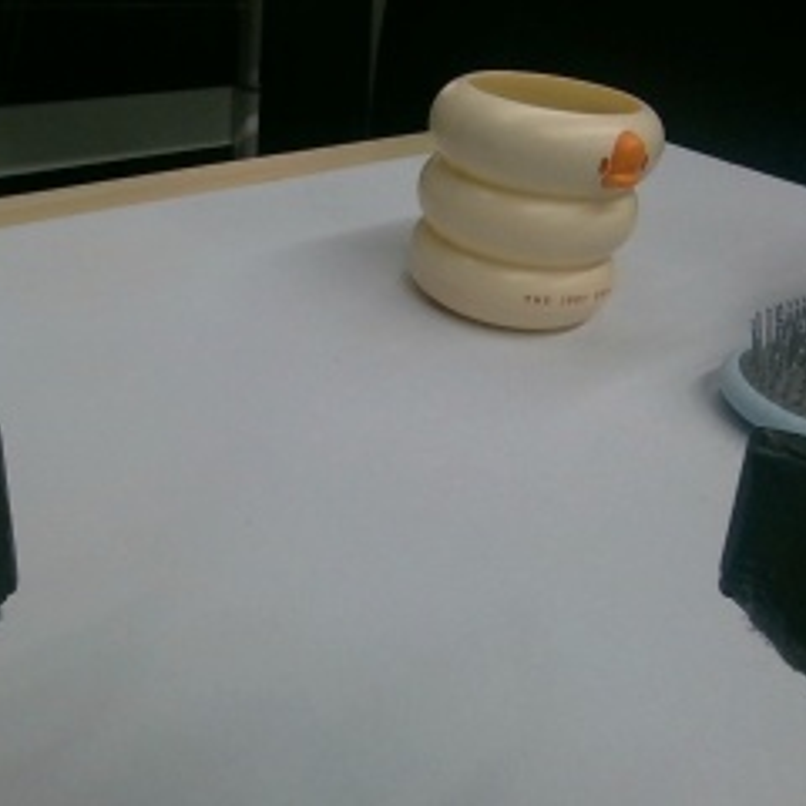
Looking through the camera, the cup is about 12 in away.
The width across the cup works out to 4 in.
